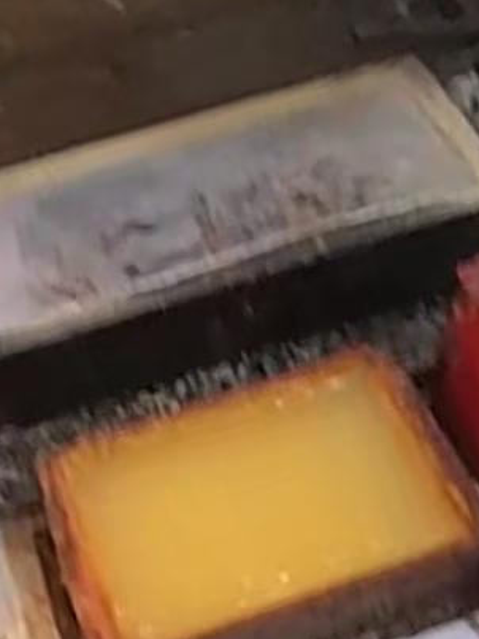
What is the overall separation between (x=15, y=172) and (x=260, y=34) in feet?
0.956

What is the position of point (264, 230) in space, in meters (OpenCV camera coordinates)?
(0.014, -0.051, 0.668)

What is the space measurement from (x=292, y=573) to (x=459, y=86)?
351 millimetres

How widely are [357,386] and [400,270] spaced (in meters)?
0.123

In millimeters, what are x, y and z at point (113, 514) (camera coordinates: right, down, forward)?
(-64, 98, 582)

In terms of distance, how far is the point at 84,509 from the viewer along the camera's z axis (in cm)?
58.2

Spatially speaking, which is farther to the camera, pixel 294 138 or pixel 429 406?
pixel 294 138

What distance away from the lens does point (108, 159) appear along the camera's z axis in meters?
0.725

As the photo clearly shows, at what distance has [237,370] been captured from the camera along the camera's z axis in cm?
70.9

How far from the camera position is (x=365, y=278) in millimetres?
714

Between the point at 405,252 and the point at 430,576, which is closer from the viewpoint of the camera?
the point at 430,576

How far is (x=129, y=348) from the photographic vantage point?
69.8 cm

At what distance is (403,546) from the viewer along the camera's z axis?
560mm

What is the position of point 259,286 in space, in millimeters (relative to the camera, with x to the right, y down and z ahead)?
(11, -19, 652)

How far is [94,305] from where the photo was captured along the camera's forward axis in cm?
64.1

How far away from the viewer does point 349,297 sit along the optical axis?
0.718 meters

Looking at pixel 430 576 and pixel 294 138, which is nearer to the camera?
pixel 430 576

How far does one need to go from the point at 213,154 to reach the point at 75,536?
26.5cm

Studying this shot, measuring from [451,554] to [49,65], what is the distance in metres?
0.537

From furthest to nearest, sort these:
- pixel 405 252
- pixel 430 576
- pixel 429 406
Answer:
1. pixel 405 252
2. pixel 429 406
3. pixel 430 576

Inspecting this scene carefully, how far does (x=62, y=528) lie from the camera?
0.574 m

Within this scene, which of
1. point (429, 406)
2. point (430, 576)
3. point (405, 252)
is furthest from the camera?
point (405, 252)

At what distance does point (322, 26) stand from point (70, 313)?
40.1 centimetres
